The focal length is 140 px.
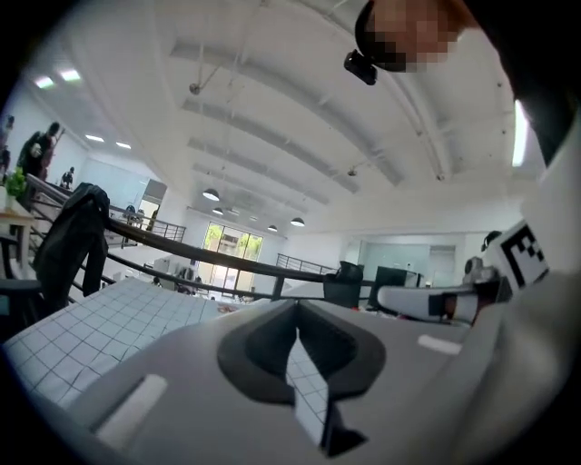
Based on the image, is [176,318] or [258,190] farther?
[258,190]

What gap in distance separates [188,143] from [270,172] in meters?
2.629

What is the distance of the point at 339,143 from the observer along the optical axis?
8.749ft

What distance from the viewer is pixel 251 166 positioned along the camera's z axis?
3908 mm

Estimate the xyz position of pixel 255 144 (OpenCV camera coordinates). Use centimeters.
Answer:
(-96.3, -228.3, 318.0)

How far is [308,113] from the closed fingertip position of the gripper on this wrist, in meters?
3.120

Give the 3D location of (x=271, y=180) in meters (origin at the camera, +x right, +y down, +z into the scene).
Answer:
(-0.680, -1.723, 4.389)

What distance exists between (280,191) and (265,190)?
63.7 cm

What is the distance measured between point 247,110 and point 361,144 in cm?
249.3

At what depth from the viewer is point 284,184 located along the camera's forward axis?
440.5 centimetres

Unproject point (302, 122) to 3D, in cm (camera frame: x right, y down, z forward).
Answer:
(21.7, -226.7, 238.3)

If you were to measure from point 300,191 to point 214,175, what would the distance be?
10.291 ft

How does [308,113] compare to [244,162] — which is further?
[244,162]

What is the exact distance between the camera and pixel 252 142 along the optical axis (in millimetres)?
3090

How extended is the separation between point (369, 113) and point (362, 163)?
1292mm

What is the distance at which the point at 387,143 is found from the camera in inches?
87.27

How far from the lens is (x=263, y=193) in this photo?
16.832ft

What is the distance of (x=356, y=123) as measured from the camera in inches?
80.47

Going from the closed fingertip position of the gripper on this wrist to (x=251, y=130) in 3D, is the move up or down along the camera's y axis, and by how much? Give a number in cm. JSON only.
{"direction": "up", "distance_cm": 239.8}

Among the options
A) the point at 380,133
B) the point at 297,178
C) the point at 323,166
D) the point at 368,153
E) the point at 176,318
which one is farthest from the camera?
the point at 297,178

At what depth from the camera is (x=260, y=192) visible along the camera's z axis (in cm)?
508.5

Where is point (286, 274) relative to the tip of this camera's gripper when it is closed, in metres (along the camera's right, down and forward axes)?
(-0.052, 0.274, 0.902)

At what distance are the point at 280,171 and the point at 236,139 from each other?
1.583m

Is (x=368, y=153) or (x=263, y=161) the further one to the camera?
(x=263, y=161)

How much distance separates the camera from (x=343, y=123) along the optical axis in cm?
210.7

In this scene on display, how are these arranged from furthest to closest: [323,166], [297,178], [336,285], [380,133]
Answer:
[297,178] > [323,166] > [380,133] > [336,285]

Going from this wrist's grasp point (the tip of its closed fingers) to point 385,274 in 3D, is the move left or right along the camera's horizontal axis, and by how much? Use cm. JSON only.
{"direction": "right", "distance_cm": 101.1}
